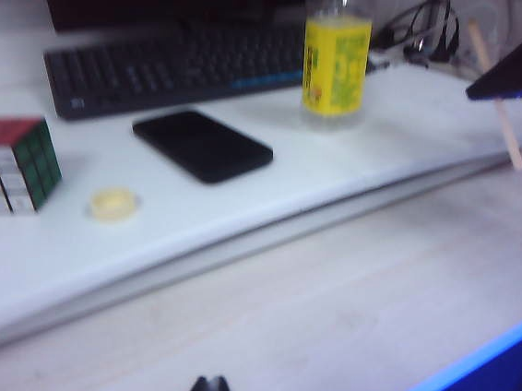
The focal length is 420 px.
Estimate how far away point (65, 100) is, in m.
0.489
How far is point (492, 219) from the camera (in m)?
0.417
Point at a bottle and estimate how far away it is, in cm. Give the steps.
Pixel: (338, 23)
Opposite edges: (304, 62), (365, 64)
Size in the image = sqrt((365 - 304)^2 + (64 - 62)^2) = 61 px
Actual size ≈ 6.1 cm
Distance = focal length * actual size / size in the image = 420 * 6.1 / 61 = 42.0 cm
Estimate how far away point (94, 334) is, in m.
0.306
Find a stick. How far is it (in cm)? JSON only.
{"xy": [485, 64], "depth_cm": 35.4}
